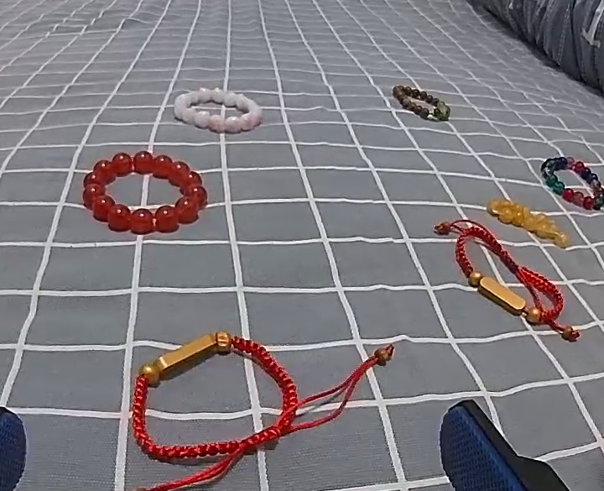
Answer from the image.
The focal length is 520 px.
Of the point at column 437, row 68 and the point at column 319, row 284, the more remote from the camera is the point at column 437, row 68.
In this image, the depth of the point at column 474, row 103 is roughly 50.1 cm.
The point at column 253, row 226 has a depth from the camera of 28.3 cm.
The camera depth at the point at column 34, row 391 is 17.5 cm.
The camera is separated from the point at column 74, row 154 by 32.2 cm.
The range from the camera to the point at column 264, row 140 is 36.5 cm.
